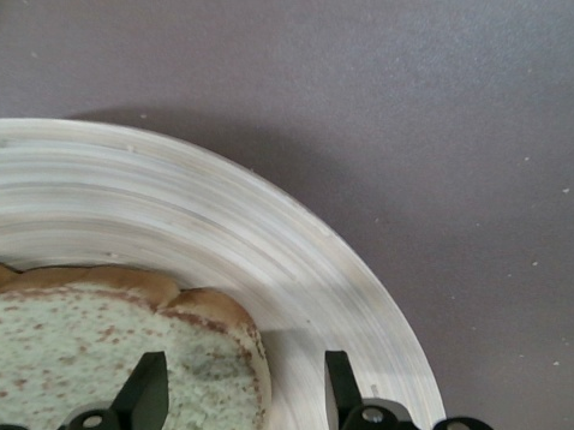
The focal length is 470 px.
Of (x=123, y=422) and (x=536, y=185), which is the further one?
(x=536, y=185)

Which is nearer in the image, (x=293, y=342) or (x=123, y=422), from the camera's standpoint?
(x=123, y=422)

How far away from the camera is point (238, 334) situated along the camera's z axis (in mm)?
171

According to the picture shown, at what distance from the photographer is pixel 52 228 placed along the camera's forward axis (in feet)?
0.567

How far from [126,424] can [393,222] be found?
0.432ft

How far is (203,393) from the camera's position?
0.174 m

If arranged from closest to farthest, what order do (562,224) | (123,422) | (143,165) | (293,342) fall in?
(123,422)
(143,165)
(293,342)
(562,224)

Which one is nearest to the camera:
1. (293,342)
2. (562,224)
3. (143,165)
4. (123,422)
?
(123,422)

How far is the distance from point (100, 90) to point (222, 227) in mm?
80

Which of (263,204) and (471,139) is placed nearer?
(263,204)

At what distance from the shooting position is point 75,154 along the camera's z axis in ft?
0.522

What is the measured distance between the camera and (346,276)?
0.555ft

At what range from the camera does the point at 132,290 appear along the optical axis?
0.549ft

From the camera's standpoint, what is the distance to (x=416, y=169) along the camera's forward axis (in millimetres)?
199

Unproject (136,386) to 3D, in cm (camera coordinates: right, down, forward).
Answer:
(-4.4, 4.9, 13.4)

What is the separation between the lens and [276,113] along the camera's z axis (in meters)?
0.193

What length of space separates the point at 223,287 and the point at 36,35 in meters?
0.127

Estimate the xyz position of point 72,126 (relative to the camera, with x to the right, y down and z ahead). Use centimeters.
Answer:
(-7.1, -2.9, 15.2)

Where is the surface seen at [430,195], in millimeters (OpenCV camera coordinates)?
(62, -9, 201)

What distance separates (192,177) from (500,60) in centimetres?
13.4

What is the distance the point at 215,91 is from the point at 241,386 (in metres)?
0.116

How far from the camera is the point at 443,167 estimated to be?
7.84 inches

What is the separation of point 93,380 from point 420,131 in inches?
6.40
